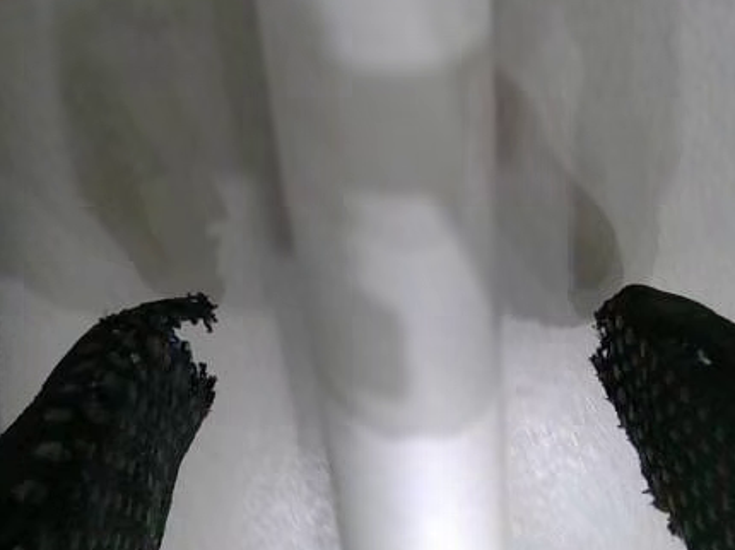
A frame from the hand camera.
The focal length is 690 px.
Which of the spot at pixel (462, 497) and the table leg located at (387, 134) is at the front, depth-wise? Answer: table leg located at (387, 134)
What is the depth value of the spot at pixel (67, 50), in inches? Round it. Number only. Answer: 4
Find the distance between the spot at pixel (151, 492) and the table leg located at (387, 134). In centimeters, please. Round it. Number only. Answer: 5
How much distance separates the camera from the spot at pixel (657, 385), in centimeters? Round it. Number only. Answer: 8
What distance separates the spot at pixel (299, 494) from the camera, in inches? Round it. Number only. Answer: 5
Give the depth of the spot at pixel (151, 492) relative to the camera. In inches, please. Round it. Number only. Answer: 3
